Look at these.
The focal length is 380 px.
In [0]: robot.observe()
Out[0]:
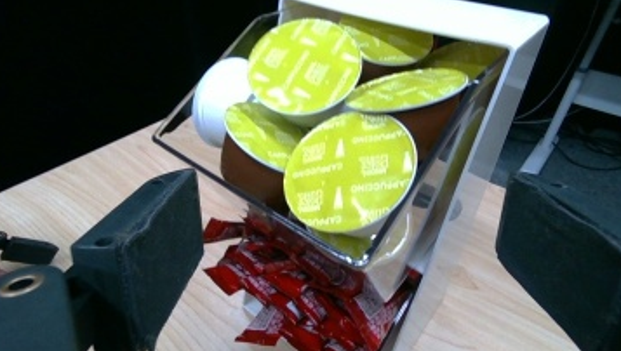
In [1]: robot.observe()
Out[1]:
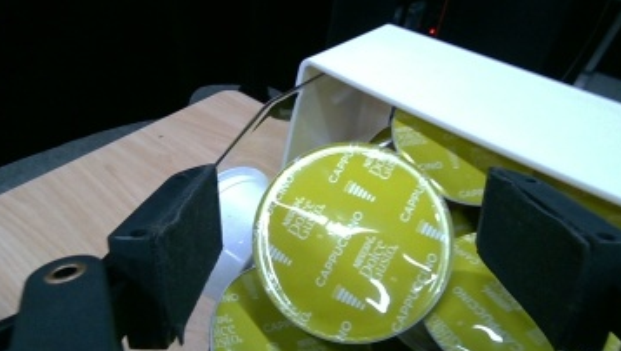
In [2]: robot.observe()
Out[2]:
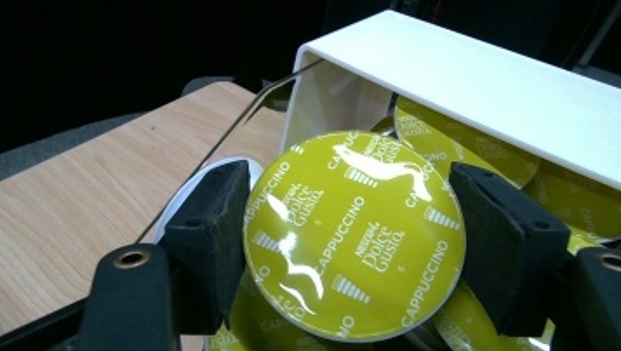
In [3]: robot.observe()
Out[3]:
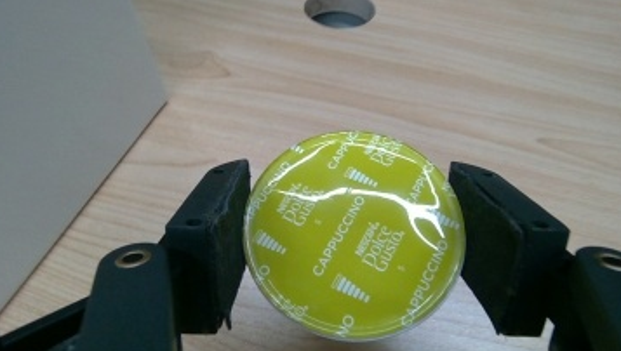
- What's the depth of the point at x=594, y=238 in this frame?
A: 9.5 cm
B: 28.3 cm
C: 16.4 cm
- C: 16.4 cm
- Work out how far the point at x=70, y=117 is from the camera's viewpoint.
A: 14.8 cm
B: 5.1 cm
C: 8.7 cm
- A: 14.8 cm
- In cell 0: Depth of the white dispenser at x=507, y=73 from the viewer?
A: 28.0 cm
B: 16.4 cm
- B: 16.4 cm
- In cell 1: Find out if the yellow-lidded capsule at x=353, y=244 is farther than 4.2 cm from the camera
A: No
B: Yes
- B: Yes
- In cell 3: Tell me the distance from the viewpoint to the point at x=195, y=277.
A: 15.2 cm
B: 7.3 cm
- B: 7.3 cm
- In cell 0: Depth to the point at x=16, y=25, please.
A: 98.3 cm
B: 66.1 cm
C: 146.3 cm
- A: 98.3 cm
